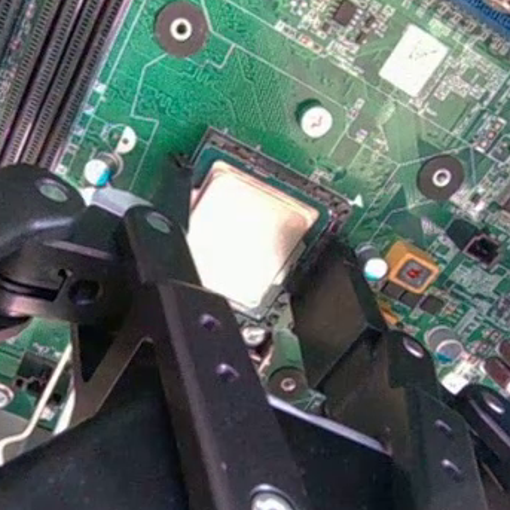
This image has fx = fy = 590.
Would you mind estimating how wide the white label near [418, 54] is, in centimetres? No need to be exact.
Somewhere near 1 cm.
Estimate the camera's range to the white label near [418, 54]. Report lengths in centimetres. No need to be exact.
Approximately 14 cm.
